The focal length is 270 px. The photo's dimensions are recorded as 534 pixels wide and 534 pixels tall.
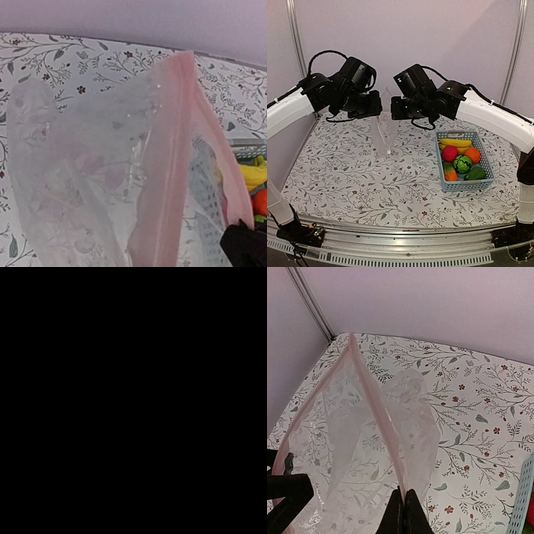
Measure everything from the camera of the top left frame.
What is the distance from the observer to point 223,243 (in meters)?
0.124

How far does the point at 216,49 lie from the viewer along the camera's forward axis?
665 millimetres

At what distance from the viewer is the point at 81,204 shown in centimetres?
39.3

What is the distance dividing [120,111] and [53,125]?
0.124m

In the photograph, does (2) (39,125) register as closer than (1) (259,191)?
Yes

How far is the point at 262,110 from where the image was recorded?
63.9 centimetres

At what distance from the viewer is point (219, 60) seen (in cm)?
66.3

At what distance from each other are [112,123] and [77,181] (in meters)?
0.124

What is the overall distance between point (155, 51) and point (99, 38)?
12.8 cm

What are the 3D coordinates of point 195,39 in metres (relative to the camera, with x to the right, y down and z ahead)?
(0.153, -0.230, 0.624)

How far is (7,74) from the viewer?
45.1 centimetres

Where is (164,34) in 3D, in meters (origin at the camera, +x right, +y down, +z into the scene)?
(0.073, -0.230, 0.595)

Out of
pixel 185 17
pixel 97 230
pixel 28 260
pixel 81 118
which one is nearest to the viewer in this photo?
pixel 28 260

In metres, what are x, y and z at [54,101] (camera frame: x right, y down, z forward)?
(-0.138, -0.057, 0.458)

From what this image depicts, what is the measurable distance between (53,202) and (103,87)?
237 millimetres

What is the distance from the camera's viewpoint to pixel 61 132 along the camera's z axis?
1.419 feet

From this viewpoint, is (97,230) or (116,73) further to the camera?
(116,73)

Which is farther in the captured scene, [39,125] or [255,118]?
[255,118]

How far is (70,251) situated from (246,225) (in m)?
0.308

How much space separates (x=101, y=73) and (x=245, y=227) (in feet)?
1.480

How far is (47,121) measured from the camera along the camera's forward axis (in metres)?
0.433

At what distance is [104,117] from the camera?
1.549 feet

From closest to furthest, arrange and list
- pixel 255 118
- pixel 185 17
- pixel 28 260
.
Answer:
pixel 28 260
pixel 185 17
pixel 255 118
